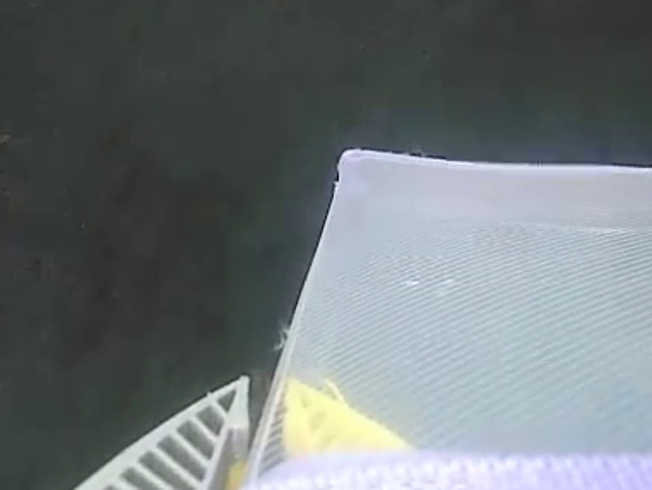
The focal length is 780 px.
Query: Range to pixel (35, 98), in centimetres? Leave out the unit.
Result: 27.2
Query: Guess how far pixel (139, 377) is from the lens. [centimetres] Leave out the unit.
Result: 25.6
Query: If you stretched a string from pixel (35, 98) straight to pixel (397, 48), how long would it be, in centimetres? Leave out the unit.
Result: 12.7
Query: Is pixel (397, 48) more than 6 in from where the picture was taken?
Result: Yes
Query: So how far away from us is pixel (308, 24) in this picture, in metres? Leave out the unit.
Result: 0.279
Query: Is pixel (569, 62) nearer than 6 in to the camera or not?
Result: No
